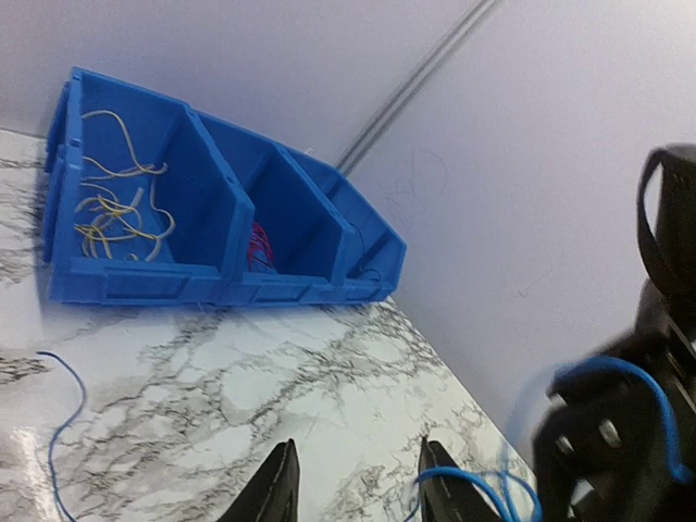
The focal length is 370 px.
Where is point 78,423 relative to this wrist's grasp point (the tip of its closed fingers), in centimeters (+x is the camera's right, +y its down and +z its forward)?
(-17.8, 4.7, 8.2)

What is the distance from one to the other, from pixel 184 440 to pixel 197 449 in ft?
0.04

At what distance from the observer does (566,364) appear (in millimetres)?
539

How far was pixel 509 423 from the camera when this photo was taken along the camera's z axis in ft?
1.92

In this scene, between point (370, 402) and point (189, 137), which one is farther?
point (370, 402)

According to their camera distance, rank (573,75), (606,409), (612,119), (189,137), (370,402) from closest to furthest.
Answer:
(606,409) < (189,137) < (370,402) < (612,119) < (573,75)

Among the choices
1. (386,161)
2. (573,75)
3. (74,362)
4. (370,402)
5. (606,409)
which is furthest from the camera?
(386,161)

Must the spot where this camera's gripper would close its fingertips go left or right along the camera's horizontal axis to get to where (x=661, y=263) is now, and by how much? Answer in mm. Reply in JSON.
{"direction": "right", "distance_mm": 147}

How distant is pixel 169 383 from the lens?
25.0 cm

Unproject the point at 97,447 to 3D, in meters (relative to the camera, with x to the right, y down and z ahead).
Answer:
(-0.163, 0.113, 0.173)

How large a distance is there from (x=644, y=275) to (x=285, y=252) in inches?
22.08

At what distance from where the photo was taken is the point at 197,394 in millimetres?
261

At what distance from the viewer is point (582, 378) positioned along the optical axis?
0.366ft

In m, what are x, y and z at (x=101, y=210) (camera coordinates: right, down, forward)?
(-0.261, -0.059, 0.313)

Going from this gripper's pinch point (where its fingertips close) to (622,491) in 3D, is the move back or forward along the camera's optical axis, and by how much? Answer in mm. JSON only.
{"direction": "back", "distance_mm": 23}

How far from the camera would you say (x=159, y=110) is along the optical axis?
1.179ft

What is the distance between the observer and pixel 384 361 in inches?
19.03

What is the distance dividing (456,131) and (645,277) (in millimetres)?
438

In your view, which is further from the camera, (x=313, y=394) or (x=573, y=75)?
(x=573, y=75)

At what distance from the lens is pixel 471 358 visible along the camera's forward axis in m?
0.63

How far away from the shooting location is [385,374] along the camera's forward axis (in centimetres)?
46.1

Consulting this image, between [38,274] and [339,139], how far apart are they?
639 mm

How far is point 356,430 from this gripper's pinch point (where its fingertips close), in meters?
0.28

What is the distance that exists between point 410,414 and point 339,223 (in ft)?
0.81

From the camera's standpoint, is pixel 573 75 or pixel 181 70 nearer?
pixel 181 70

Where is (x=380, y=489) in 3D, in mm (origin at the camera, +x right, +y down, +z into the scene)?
(24, 208, 301)

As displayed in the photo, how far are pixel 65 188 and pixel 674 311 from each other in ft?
1.13
